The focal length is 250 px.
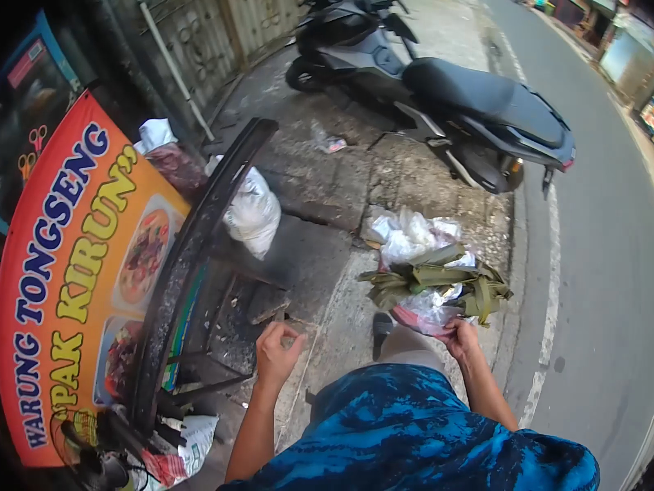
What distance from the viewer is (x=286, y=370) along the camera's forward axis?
0.412m

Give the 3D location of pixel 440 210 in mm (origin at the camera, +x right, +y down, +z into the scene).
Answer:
(707, -221, 1457)

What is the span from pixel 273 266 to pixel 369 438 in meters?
1.235

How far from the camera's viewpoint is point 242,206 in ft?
3.821

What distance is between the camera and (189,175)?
84.7 cm

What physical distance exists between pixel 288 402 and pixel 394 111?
1.727m

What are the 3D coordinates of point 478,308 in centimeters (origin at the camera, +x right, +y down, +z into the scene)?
(35.4, 14.9, 50.0)

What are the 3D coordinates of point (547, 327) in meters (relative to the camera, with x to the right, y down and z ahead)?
(1.380, 0.508, 1.054)

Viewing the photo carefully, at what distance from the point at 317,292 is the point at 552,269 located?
1.621 metres

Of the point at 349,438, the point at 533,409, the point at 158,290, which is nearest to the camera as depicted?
the point at 349,438

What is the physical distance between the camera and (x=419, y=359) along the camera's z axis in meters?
0.545

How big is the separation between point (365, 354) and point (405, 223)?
0.908 metres

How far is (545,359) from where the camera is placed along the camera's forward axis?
0.972 meters

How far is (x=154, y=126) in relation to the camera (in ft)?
2.370

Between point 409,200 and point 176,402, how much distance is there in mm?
1605

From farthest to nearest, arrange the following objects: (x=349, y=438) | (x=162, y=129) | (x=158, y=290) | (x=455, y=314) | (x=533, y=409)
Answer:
(x=533, y=409) → (x=162, y=129) → (x=158, y=290) → (x=455, y=314) → (x=349, y=438)

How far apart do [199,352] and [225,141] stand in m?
1.363

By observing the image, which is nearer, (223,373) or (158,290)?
(158,290)

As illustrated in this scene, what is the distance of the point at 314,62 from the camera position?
1195 millimetres

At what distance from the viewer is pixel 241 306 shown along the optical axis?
1.331 m

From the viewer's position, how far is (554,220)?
4.299 feet

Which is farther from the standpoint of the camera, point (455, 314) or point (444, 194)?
point (444, 194)

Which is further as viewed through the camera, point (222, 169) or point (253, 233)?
point (253, 233)
